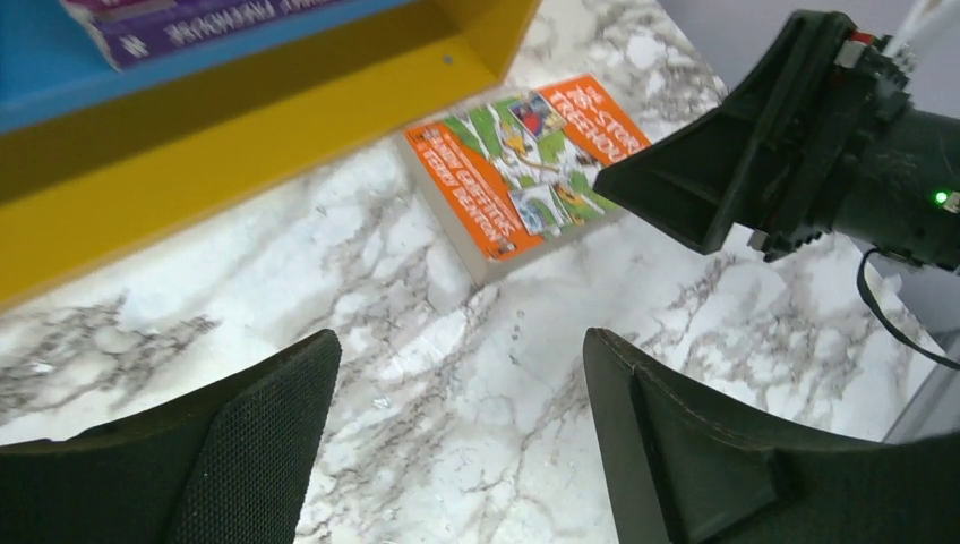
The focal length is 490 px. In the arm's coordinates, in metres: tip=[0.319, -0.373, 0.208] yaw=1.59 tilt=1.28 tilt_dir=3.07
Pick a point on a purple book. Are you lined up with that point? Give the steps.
Purple book: pixel (142, 33)
Going straight down, the gripper lands at: (382, 414)
Error right in the image ≈ -0.123 m
Error up in the image ≈ 0.122 m
Image right, in the arm's axes = (cos(yaw), sin(yaw)) = (cos(1.59), sin(1.59)) = (-0.019, 1.000)
Image up, in the arm's axes = (-sin(yaw), cos(yaw)) = (-1.000, -0.019)
Move = error right · image right + error up · image up = -0.123 · (-0.019, 1.000) + 0.122 · (-1.000, -0.019) = (-0.120, -0.125) m
Target = tip + move = (0.319, -0.373) + (-0.120, -0.125) = (0.199, -0.498) m
Length of the move = √((-0.120)² + (-0.125)²) = 0.173 m
Lined up (within 0.02 m)? 0.173 ≥ 0.02, so no
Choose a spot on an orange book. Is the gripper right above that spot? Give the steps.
Orange book: pixel (508, 159)
Going straight down, the gripper lands at: (382, 414)
Error right in the image ≈ 0.080 m
Error up in the image ≈ 0.194 m
Image right, in the arm's axes = (cos(yaw), sin(yaw)) = (cos(1.59), sin(1.59)) = (-0.019, 1.000)
Image up, in the arm's axes = (-sin(yaw), cos(yaw)) = (-1.000, -0.019)
Move = error right · image right + error up · image up = 0.080 · (-0.019, 1.000) + 0.194 · (-1.000, -0.019) = (-0.196, 0.076) m
Target = tip + move = (0.319, -0.373) + (-0.196, 0.076) = (0.123, -0.297) m
Length of the move = √((-0.196)² + 0.076²) = 0.210 m
Lined up (within 0.02 m)? 0.210 ≥ 0.02, so no
